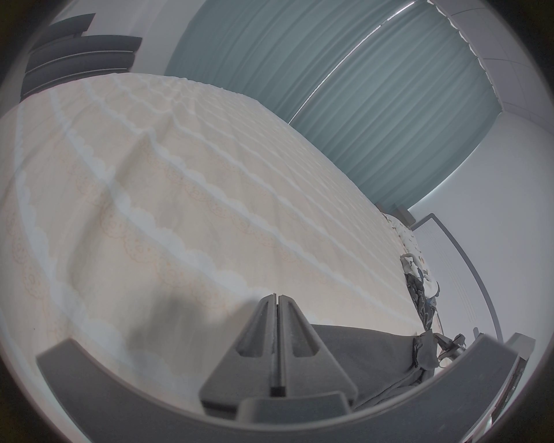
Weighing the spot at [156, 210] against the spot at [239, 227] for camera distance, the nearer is the spot at [156, 210].
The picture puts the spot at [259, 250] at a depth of 0.147 meters.
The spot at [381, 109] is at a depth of 1.007 meters.
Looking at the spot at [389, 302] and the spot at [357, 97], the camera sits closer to the spot at [389, 302].
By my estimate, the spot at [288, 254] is 0.168 meters from the camera.
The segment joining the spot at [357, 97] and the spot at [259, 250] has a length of 1.630 meters.
